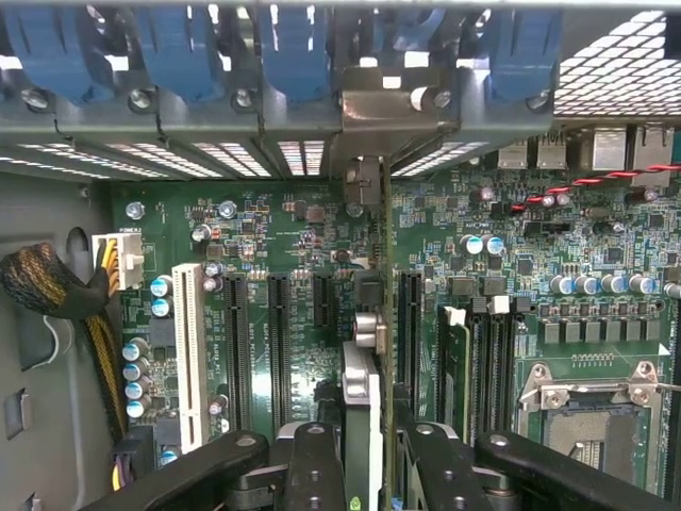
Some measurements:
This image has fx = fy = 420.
Next, the distance between point (630, 356) and point (414, 452). Answer in metres. about 0.17 m
What's the depth of point (173, 207) in this frame? Answer in metres. about 0.19 m
How far do you reckon point (100, 279) is from point (173, 207)? Answer in metres. about 0.05 m
Say whether point (630, 356) sits closer to the lens than point (100, 279) does. (yes/no) no
So is point (86, 67) further from the camera than 0.17 m, would you say? (yes/no) no
From where this photo was taken, how far away is point (272, 397)? Answer in metres. about 0.20 m
i need the depth for point (308, 26)
Answer in metres. about 0.07 m
So how far is point (86, 67) from point (272, 397)? Answer in metres. about 0.16 m
